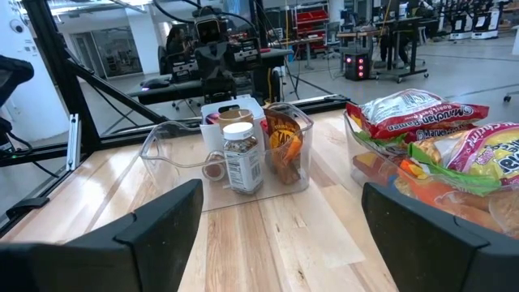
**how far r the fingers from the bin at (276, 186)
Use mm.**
Estimated at 313mm.

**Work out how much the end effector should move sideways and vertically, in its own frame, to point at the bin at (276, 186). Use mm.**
The alignment correction needed for the bin at (276, 186) in the gripper's frame is 14mm to the right and 149mm down.

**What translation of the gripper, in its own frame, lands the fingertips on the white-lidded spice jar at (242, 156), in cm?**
Measured from the fingertips in the end effector's frame, the white-lidded spice jar at (242, 156) lies 3.7cm to the left, 9.0cm down and 25.7cm forward.

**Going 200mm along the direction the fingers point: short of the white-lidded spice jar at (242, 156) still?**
yep

